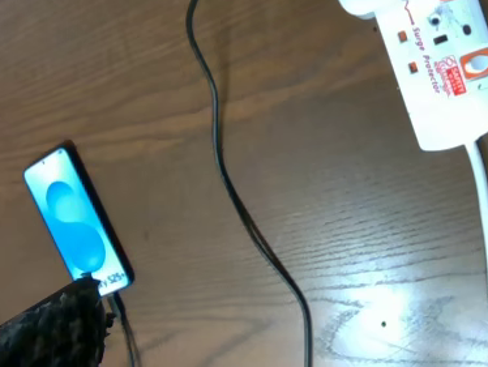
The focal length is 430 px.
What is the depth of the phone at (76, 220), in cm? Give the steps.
Real size ≈ 15.8 cm
Endpoints: (45, 154), (110, 292)
Apparent size = √((110 − 45)² + (292 − 154)²) = 153 px
Distance = focal length × real size / apparent size = 430 × 15.8 / 153 = 44.4 cm
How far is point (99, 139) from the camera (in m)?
0.420
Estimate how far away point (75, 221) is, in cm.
43.7
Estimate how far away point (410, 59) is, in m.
0.287
